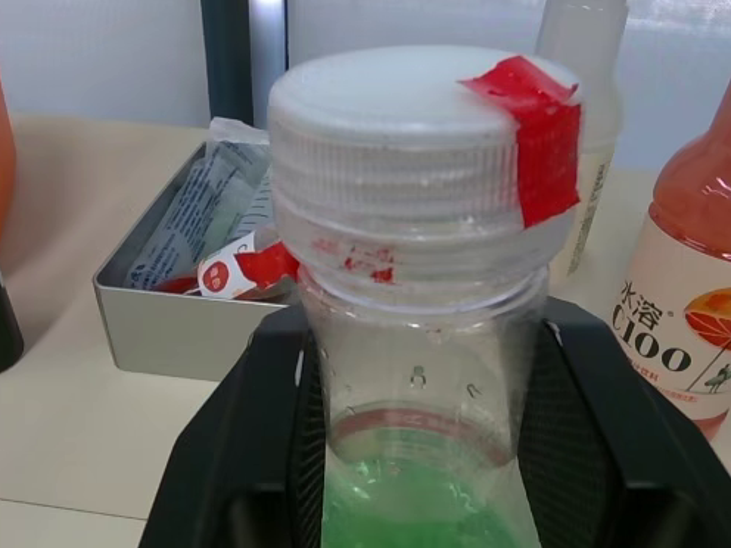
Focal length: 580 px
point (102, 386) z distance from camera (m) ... 0.287
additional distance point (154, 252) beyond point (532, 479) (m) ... 0.243
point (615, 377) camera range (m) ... 0.067
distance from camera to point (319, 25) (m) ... 0.641
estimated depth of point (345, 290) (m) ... 0.068
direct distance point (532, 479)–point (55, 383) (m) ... 0.276
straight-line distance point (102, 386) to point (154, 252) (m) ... 0.079
